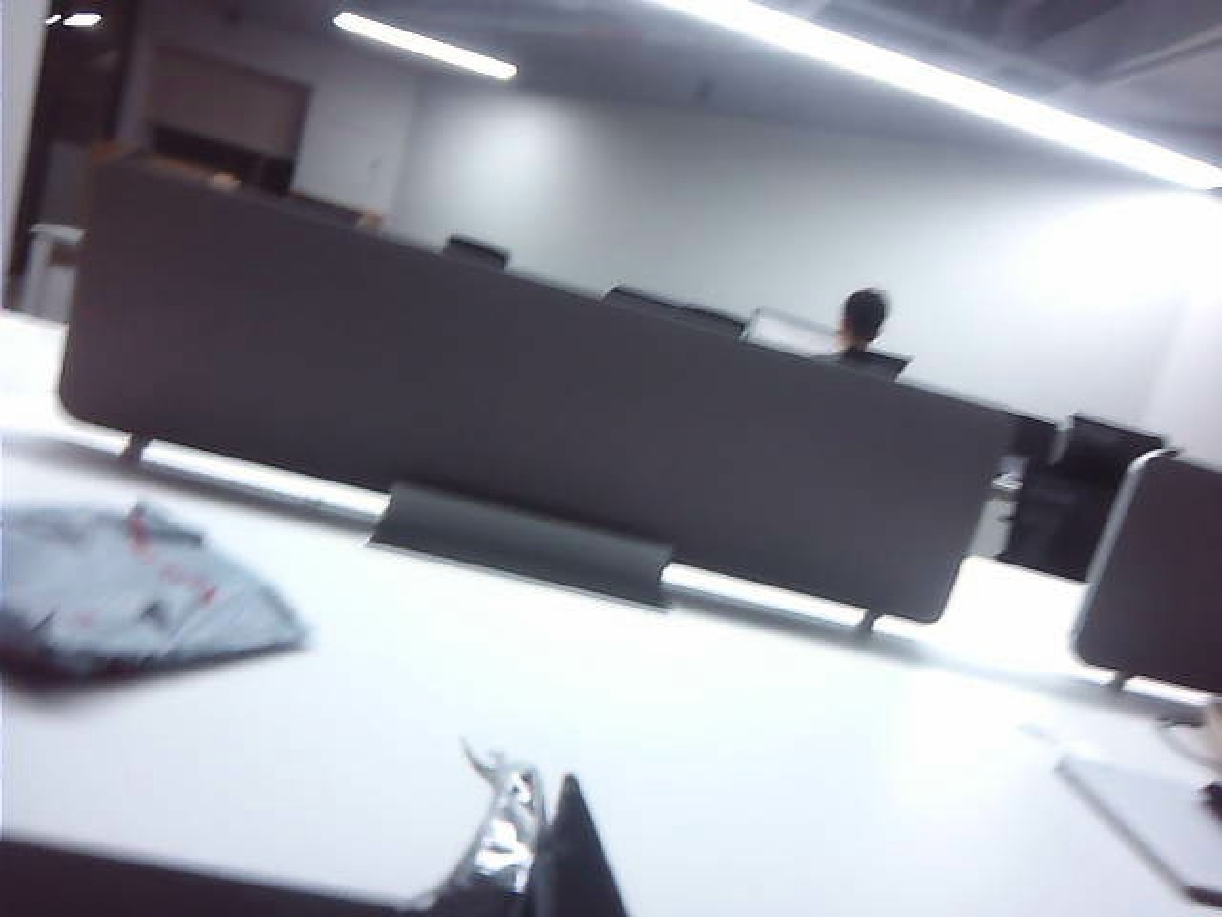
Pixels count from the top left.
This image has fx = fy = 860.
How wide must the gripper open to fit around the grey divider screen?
That'd be about 282 mm.
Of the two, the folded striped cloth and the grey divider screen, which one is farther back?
The grey divider screen is farther.
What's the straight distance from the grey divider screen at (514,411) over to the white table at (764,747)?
That's roughly 517 mm.
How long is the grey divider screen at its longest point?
Looks like 1189 mm.
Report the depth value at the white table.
It's about 805 mm away.
